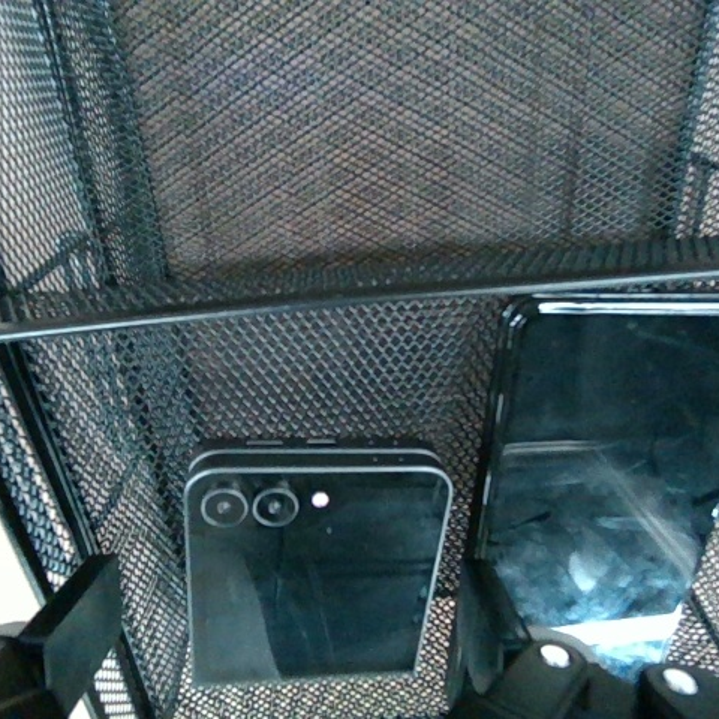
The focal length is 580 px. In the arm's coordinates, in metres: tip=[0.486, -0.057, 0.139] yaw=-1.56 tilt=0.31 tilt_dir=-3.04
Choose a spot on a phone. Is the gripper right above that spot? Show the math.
Phone: at (315, 538)
Spot straight below the gripper: (295, 568)
Gap right in the picture ≈ 0.006 m
Gap up in the picture ≈ 0.010 m
Picture right, in the arm's axes = (cos(yaw), sin(yaw)) = (cos(-1.56), sin(-1.56)) = (0.011, -1.000)
Picture up, in the arm's axes = (-sin(yaw), cos(yaw)) = (1.000, 0.011)
Move = gap right * picture right + gap up * picture up = 0.006 * (0.011, -1.000) + 0.010 * (1.000, 0.011) = (0.010, -0.006) m
Goal = tip + move = (0.486, -0.057) + (0.010, -0.006) = (0.496, -0.063) m
Length of the move = sqrt(0.010^2 + (-0.006)^2) = 0.012 m
Lined up (within 0.02 m)? 0.012 < 0.02, so yes
